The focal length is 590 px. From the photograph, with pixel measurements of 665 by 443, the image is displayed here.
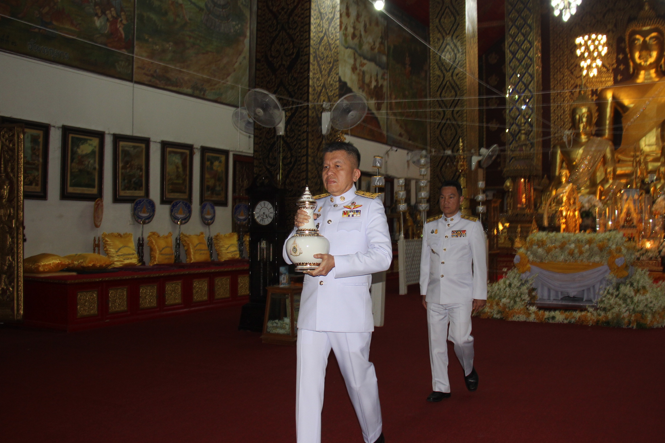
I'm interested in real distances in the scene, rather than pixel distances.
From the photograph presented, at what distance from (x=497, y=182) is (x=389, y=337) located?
15.6 m

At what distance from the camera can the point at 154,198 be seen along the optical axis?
1131 centimetres

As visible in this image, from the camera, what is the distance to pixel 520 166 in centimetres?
1251

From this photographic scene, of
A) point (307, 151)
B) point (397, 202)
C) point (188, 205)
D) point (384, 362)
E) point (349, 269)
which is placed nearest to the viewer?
point (349, 269)

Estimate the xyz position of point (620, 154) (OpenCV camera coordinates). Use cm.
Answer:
(845, -198, 1725)

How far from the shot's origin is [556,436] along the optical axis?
369cm

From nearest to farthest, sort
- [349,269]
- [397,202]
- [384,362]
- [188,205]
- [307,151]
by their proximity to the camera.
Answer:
[349,269]
[384,362]
[307,151]
[188,205]
[397,202]

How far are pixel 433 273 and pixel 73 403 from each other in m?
2.93

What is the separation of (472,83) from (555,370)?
8.33 metres

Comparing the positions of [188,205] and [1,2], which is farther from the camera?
[188,205]

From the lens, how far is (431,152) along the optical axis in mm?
13049

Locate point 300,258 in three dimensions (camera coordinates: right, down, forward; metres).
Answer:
(-0.15, 0.17, 2.75)

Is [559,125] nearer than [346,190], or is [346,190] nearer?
[346,190]

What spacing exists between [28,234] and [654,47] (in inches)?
677

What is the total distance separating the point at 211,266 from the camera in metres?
10.5

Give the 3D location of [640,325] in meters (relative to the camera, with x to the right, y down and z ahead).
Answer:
(4.31, 1.46, 8.16)

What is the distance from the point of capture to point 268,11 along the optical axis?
872 centimetres

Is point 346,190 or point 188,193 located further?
point 188,193

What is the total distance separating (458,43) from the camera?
12616mm

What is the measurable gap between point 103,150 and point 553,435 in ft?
28.8

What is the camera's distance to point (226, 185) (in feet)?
42.4

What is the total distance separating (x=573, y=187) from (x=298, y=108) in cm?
849

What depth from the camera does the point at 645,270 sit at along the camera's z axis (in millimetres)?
9250
